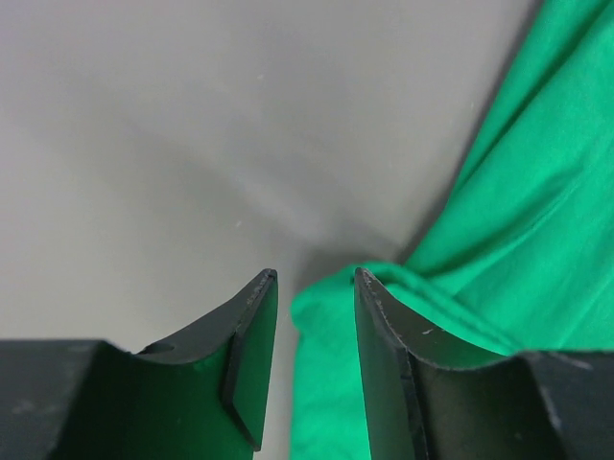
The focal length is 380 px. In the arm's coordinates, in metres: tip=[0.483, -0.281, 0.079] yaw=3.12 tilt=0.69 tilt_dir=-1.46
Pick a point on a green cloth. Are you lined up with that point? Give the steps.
Green cloth: pixel (510, 272)
Spot straight below the gripper: (326, 249)
Error right in the picture ≈ 0.093 m
Error up in the picture ≈ -0.010 m
Picture right, in the arm's axes = (cos(yaw), sin(yaw)) = (cos(3.12), sin(3.12)) = (-1.000, 0.022)
Picture up, in the arm's axes = (-sin(yaw), cos(yaw)) = (-0.022, -1.000)
Move = error right * picture right + error up * picture up = 0.093 * (-1.000, 0.022) + (-0.010) * (-0.022, -1.000) = (-0.093, 0.012) m
New position = tip + move = (0.483, -0.281) + (-0.093, 0.012) = (0.390, -0.269) m
Length of the move = sqrt((-0.093)^2 + 0.012^2) = 0.094 m
Lined up (within 0.02 m)? 0.094 >= 0.02, so no
